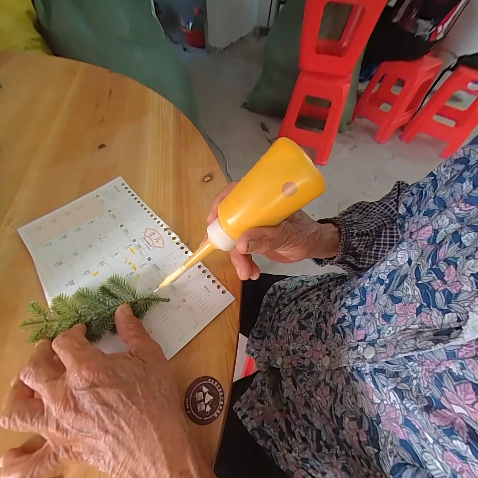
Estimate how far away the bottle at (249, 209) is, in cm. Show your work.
Opposite edges: (155, 291), (300, 147)
Actual size: about 18.4 cm
Size in the image = sqrt((300 - 155)^2 + (291 - 147)^2) = 204 px
Focal length: about 220 px
Distance = focal length * actual size / size in the image = 220 * 18.4 / 204 = 19.8 cm
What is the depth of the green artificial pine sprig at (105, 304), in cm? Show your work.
Opposite edges: (30, 342), (166, 298)
Actual size: about 14.4 cm
Size in the image = sqrt((166 - 30)^2 + (342 - 298)^2) = 143 px
Distance = focal length * actual size / size in the image = 220 * 14.4 / 143 = 22.2 cm
